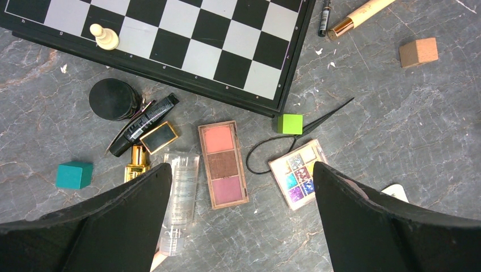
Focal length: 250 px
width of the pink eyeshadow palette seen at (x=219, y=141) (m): 0.046
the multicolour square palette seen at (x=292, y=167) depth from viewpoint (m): 0.319
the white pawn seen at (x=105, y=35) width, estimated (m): 0.027
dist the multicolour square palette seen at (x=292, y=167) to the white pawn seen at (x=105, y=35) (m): 0.256
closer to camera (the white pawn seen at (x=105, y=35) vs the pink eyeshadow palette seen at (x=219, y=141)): white pawn
